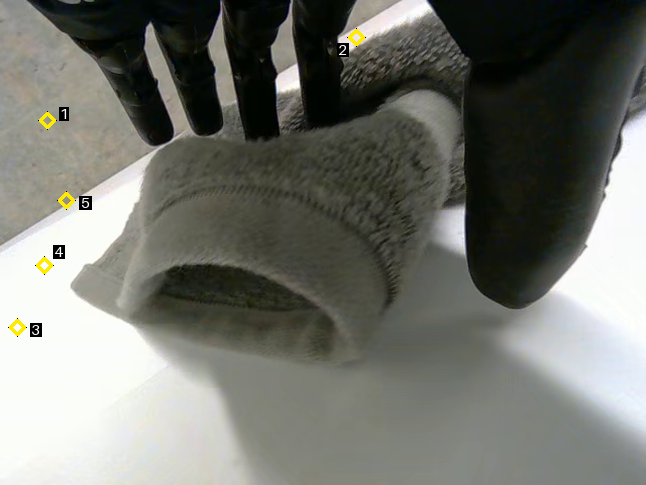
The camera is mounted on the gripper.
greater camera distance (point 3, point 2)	point 2
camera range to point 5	23.2 in
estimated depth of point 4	13.1 in
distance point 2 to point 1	18.6 in
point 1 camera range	21.6 in
